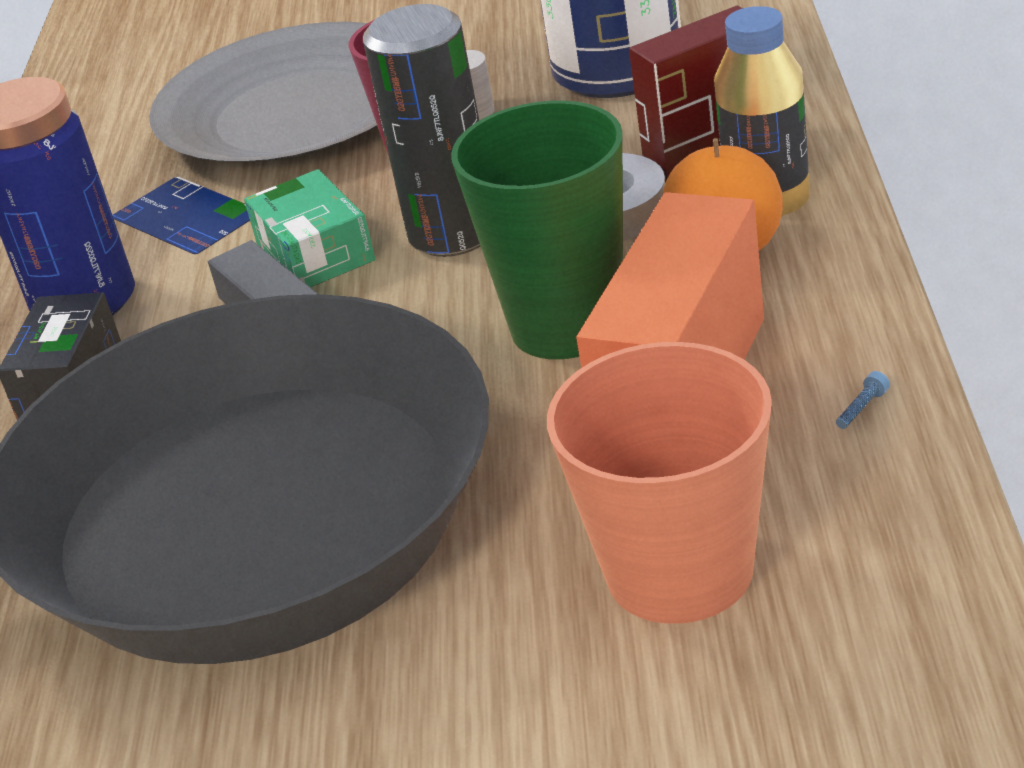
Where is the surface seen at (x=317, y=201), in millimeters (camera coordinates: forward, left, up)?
(1011, 111, 104)

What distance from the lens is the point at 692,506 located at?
69.4 centimetres

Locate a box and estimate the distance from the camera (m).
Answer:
(310, 228), 0.988 m

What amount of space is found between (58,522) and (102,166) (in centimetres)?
37.1

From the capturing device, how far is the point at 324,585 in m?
0.794

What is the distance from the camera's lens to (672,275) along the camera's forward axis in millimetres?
824

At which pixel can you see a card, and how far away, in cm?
(185, 215), 108.5 cm

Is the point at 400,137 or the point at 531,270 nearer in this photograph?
the point at 531,270

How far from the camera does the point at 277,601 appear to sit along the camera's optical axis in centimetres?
79.0

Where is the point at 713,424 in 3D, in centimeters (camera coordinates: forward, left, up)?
(76.0, -8.6, -1.7)

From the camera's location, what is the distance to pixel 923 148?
8.311 ft

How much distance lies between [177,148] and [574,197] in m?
0.367

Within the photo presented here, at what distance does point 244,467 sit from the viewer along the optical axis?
34.29 inches

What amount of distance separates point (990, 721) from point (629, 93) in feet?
1.798

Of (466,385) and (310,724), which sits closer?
(310,724)

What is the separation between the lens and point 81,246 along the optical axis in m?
0.970

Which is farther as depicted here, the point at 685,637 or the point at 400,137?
the point at 400,137

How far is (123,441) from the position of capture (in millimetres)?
896

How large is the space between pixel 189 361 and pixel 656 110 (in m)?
0.295
